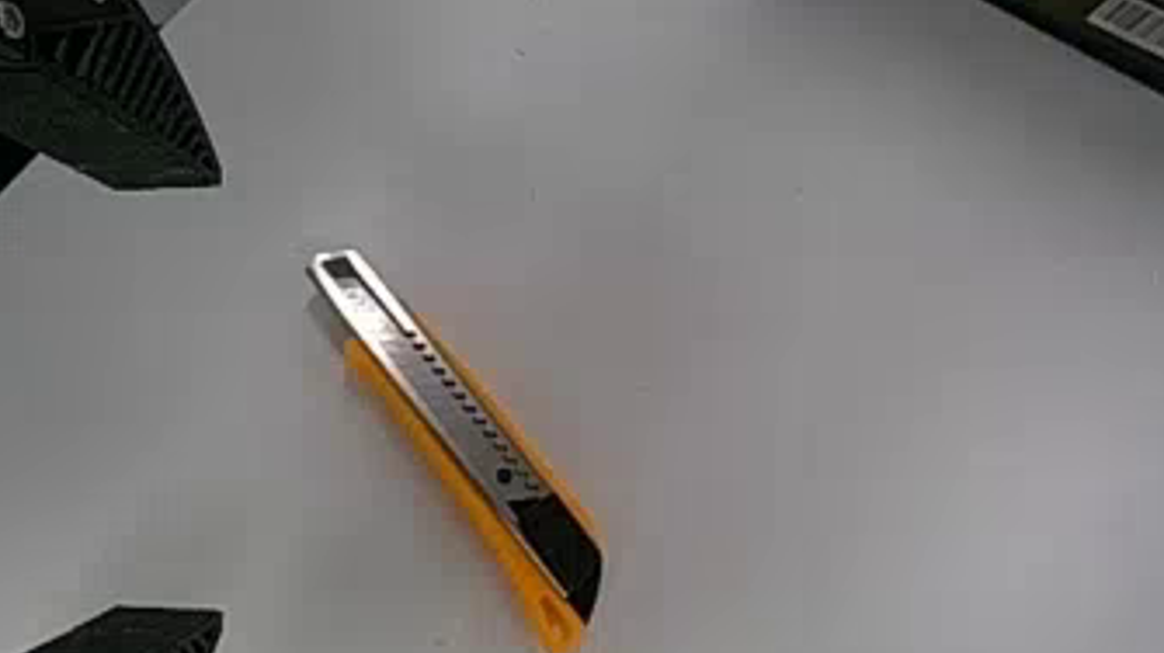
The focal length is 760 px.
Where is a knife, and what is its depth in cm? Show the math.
Position in the image: (467, 446)
Edge pixels: (335, 251), (589, 616)
Size in pixels = sqrt((589 - 335)**2 + (616 - 251)**2) = 445 px
True size ~ 15.0 cm
Depth = focal length * true size / size in pixels = 760 * 15.0 / 445 = 25.6 cm
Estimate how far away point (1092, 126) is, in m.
0.37
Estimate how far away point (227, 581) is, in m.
0.23
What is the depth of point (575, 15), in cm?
33.5
